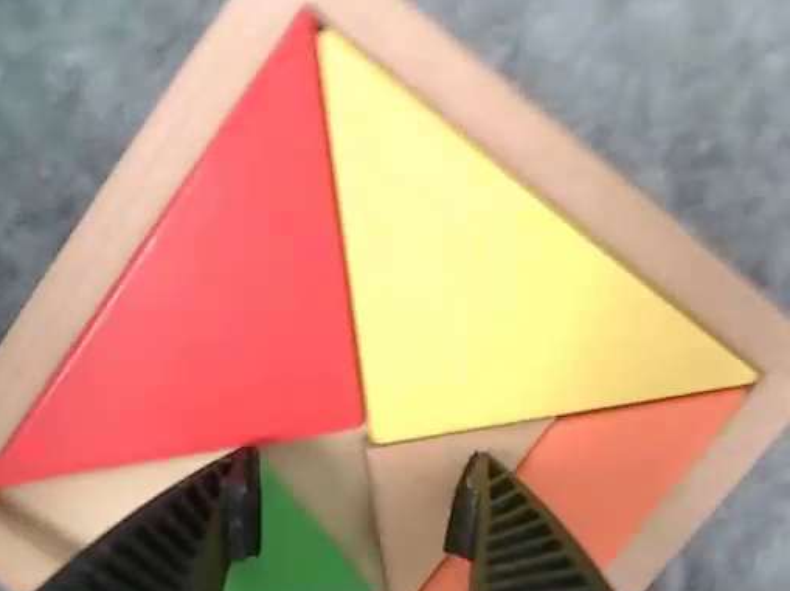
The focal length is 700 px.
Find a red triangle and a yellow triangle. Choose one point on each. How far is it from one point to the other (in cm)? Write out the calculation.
Red triangle: at (219, 345), depth ≈ 12.0 cm
Yellow triangle: at (498, 320), depth ≈ 12.0 cm
Difference across the image ≈ 4.8 cm
Depth difference = 12.0 − 12.0 = 0.0 cm
Straight-line distance = √(difference across the image² + depth difference²) = √(4.8² + 0.0²) = 4.8 cm
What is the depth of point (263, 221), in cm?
11.6
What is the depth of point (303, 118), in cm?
11.3
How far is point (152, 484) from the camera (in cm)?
13.2
